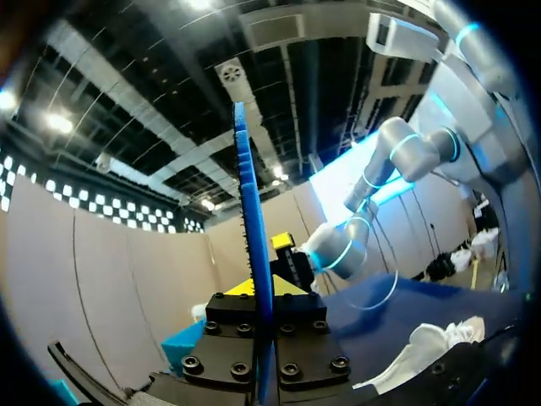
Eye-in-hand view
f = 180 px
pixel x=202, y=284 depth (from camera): 2.49 meters
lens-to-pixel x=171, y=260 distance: 2.16 meters
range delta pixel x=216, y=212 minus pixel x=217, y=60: 4.46 meters
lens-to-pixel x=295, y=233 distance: 2.34 meters
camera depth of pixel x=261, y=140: 5.33 meters
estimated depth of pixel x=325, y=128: 5.45 meters
